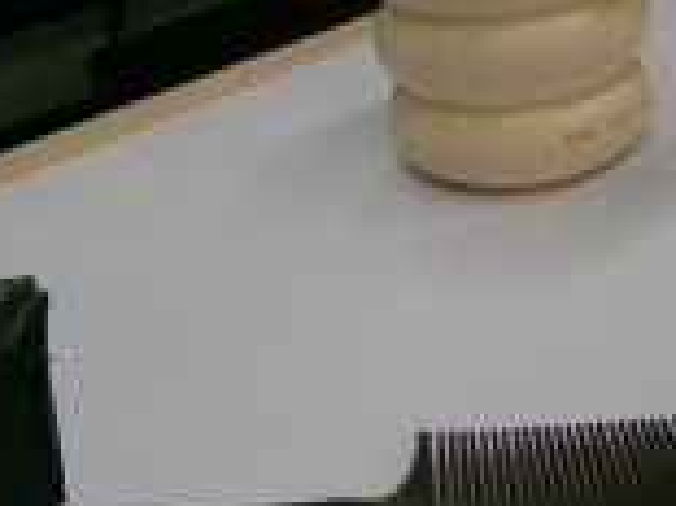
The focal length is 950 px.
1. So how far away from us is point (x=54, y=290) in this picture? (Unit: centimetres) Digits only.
34.7
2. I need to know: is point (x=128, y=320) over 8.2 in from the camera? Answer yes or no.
yes
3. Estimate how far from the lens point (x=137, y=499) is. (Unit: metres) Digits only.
0.242
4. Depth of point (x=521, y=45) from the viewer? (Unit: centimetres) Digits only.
31.7
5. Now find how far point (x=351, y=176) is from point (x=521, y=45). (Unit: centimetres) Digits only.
9.9
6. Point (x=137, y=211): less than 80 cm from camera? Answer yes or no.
yes
